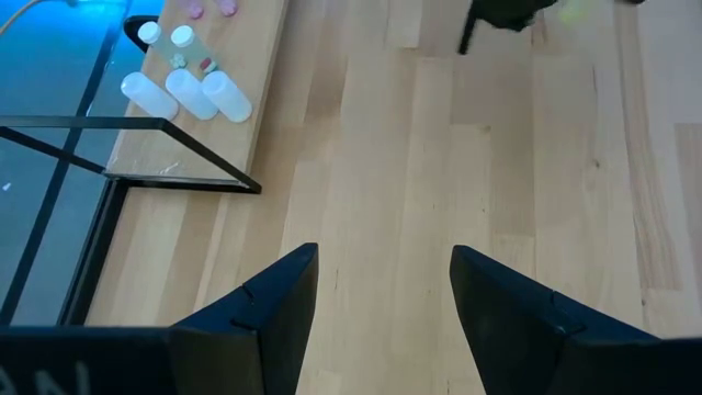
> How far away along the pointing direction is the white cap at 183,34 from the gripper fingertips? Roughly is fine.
approx. 361 mm
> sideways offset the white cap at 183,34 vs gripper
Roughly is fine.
left: 214 mm
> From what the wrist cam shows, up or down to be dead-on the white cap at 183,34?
up
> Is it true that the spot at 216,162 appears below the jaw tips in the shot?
no
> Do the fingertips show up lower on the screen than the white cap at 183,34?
yes
